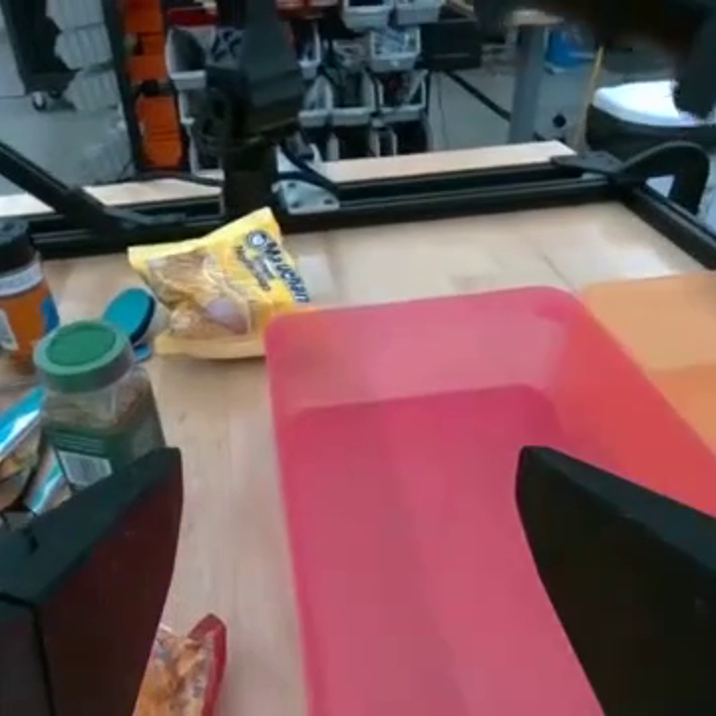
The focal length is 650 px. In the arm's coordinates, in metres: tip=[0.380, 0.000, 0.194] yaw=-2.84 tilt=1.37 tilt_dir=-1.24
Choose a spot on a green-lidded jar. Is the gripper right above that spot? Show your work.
Green-lidded jar: at (104, 430)
Spot straight below the gripper: below the image
Gap right in the image ≈ -0.108 m
Gap up in the image ≈ 0.157 m
Image right, in the arm's axes = (cos(yaw), sin(yaw)) = (cos(-2.84), sin(-2.84)) = (-0.955, -0.297)
Image up, in the arm's axes = (-sin(yaw), cos(yaw)) = (0.297, -0.955)
Move = gap right · image right + gap up · image up = -0.108 · (-0.955, -0.297) + 0.157 · (0.297, -0.955) = (0.150, -0.118) m
Target = tip + move = (0.380, 0.000) + (0.150, -0.118) = (0.530, -0.118) m
Length of the move = √(0.150² + (-0.118)²) = 0.191 m
Lined up (within 0.02 m)? 0.191 ≥ 0.02, so no
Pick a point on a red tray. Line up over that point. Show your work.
Red tray: at (422, 386)
Spot straight below the gripper: below the image
Gap right in the image ≈ 0.061 m
Gap up in the image ≈ 0.262 m
Image right, in the arm's axes = (cos(yaw), sin(yaw)) = (cos(-2.84), sin(-2.84)) = (-0.955, -0.297)
Image up, in the arm's axes = (-sin(yaw), cos(yaw)) = (0.297, -0.955)
Move = gap right · image right + gap up · image up = 0.061 · (-0.955, -0.297) + 0.262 · (0.297, -0.955) = (0.020, -0.268) m
Target = tip + move = (0.380, 0.000) + (0.020, -0.268) = (0.400, -0.268) m
Length of the move = √(0.020² + (-0.268)²) = 0.269 m
Lined up already (within 0.02 m)? 0.269 ≥ 0.02, so no
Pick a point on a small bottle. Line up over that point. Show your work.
Small bottle: at (0, 249)
Spot straight below the gripper: below the image
Gap right in the image ≈ -0.204 m
Gap up in the image ≈ 0.305 m
Image right, in the arm's axes = (cos(yaw), sin(yaw)) = (cos(-2.84), sin(-2.84)) = (-0.955, -0.297)
Image up, in the arm's axes = (-sin(yaw), cos(yaw)) = (0.297, -0.955)
Move = gap right · image right + gap up · image up = -0.204 · (-0.955, -0.297) + 0.305 · (0.297, -0.955) = (0.285, -0.231) m
Target = tip + move = (0.380, 0.000) + (0.285, -0.231) = (0.665, -0.231) m
Length of the move = √(0.285² + (-0.231)²) = 0.367 m
Lined up already (within 0.02 m)? 0.367 ≥ 0.02, so no
